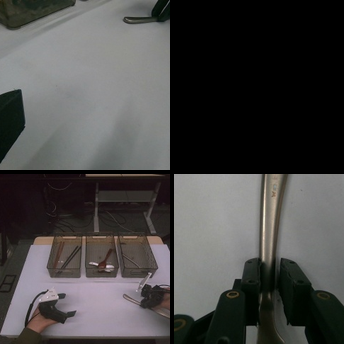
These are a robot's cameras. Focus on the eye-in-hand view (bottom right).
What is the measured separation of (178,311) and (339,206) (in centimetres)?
13.3

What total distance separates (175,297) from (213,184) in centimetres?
8.2

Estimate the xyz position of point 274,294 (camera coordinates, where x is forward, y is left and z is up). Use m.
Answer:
(0.096, -0.010, -0.022)

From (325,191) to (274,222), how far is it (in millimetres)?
39

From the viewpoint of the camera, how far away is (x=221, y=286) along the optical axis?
0.352 feet

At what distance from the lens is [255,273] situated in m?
0.077

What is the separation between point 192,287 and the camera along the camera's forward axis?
0.350ft

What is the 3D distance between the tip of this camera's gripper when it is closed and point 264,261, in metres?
0.023

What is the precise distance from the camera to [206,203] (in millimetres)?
102

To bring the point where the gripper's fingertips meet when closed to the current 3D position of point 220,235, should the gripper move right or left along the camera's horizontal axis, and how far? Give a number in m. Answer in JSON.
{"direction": "left", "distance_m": 0.031}

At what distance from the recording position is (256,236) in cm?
10.4

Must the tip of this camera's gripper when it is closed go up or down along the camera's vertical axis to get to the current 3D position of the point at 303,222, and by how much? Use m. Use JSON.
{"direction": "up", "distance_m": 0.033}

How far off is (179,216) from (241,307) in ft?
0.260

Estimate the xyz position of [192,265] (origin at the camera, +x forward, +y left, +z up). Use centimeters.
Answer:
(10.5, 4.6, -0.5)

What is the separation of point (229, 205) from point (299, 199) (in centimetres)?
4.7

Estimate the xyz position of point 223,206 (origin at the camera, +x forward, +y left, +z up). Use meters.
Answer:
(0.102, 0.024, 0.035)

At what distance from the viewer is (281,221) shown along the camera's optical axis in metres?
0.104

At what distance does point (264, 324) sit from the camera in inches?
3.71

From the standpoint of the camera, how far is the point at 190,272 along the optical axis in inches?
4.17

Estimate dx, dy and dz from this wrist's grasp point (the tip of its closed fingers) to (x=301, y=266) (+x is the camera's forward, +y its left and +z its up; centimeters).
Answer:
(-0.6, -2.4, 0.4)

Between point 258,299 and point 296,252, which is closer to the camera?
point 258,299

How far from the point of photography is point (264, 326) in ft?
0.310

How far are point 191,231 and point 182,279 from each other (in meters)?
0.035

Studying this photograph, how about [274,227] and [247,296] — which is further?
[274,227]
